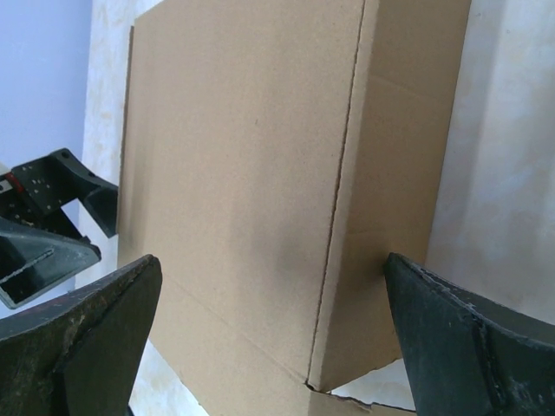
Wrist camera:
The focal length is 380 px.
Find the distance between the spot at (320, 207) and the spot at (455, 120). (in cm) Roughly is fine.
about 7 cm

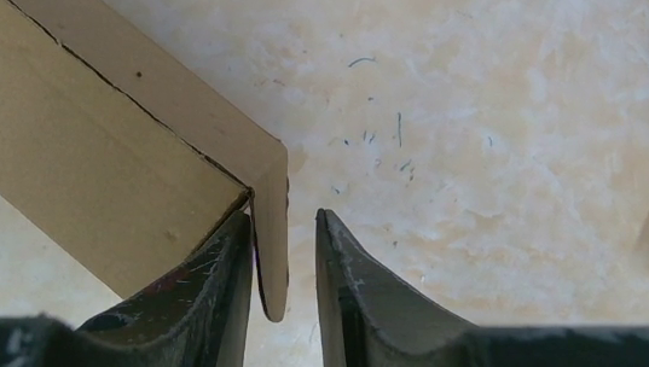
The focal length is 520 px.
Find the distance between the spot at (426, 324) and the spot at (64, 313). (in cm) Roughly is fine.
about 32 cm

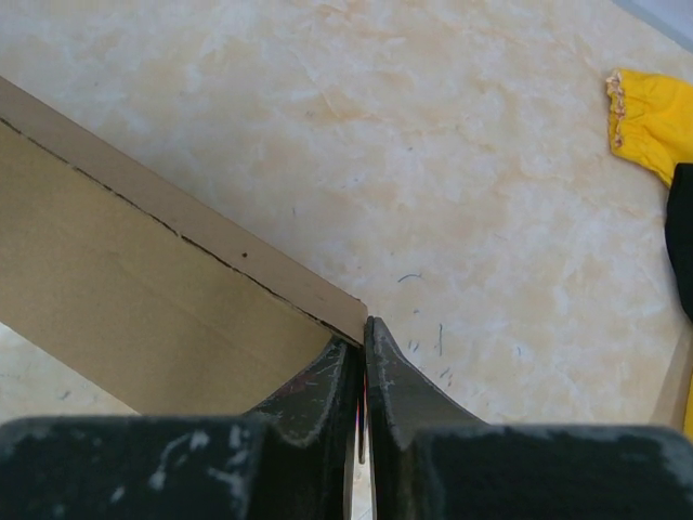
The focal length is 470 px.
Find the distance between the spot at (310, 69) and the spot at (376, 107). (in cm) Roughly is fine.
about 6 cm

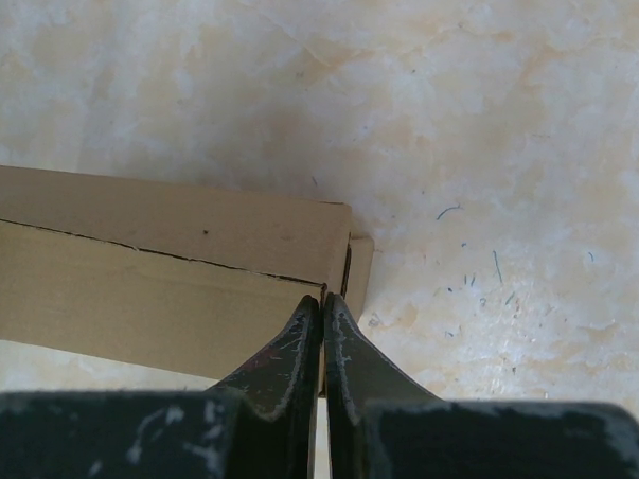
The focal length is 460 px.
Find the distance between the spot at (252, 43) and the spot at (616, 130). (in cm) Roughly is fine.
about 28 cm

